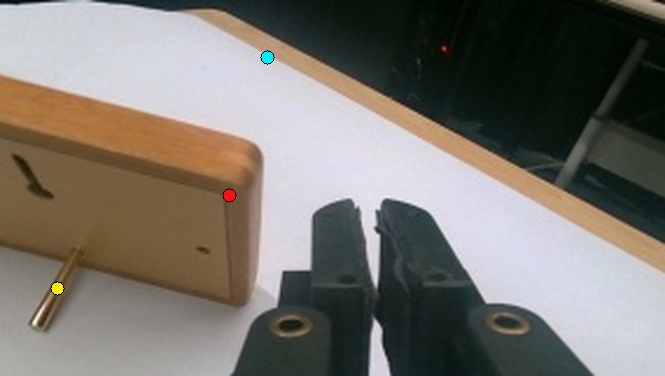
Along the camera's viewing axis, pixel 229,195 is 17.3cm out.
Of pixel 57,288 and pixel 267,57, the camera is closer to pixel 57,288.
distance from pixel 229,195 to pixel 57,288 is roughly 12.1cm
